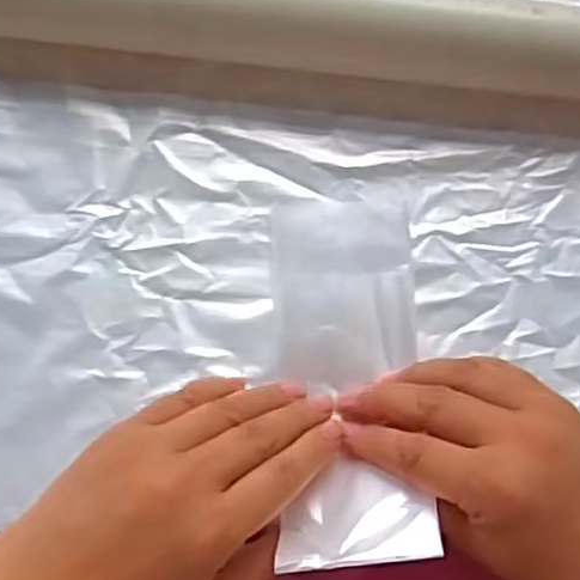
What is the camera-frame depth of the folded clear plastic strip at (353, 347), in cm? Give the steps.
Edges: (353, 202), (361, 566)
Real size across the view: about 15.1 cm
Apparent size = sqrt((361 - 353)^2 + (566 - 202)^2) = 364 px
Focal length: about 800 px
Depth = focal length * real size / apparent size = 800 * 15.1 / 364 = 33.2 cm
